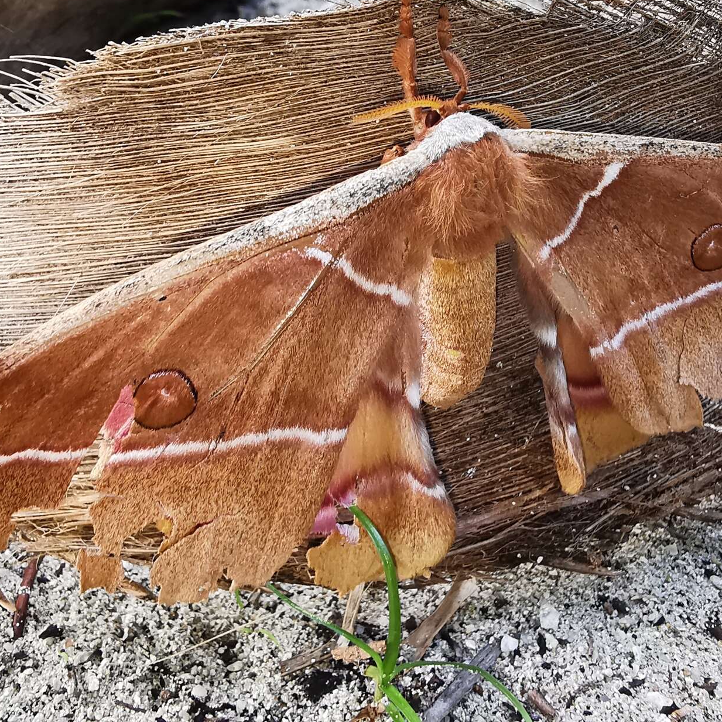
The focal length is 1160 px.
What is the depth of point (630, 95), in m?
0.154
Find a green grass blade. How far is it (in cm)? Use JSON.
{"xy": [392, 591], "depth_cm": 14.9}
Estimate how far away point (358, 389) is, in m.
0.142
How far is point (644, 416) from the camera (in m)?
0.152
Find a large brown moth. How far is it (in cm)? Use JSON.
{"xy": [388, 334], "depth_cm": 14.4}
